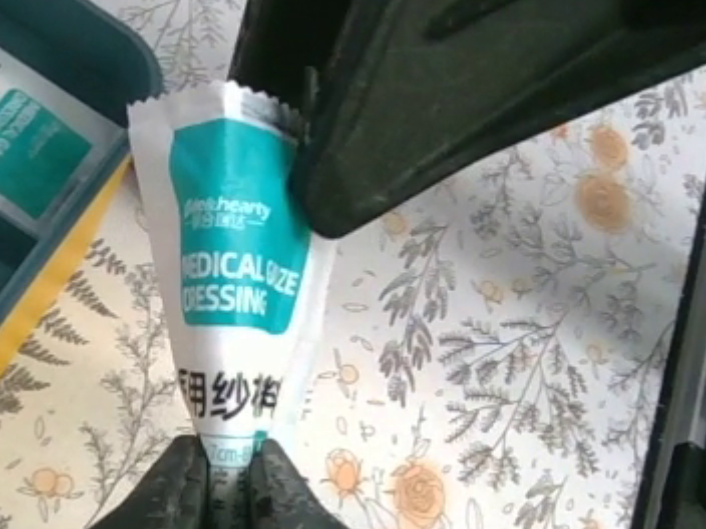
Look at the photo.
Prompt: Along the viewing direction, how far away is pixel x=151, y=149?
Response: 5.5 in.

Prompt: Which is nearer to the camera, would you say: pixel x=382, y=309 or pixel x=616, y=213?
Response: Pixel x=382, y=309.

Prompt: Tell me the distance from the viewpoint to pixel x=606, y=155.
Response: 21.6 in.

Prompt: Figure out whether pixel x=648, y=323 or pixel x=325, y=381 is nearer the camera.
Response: Pixel x=325, y=381.

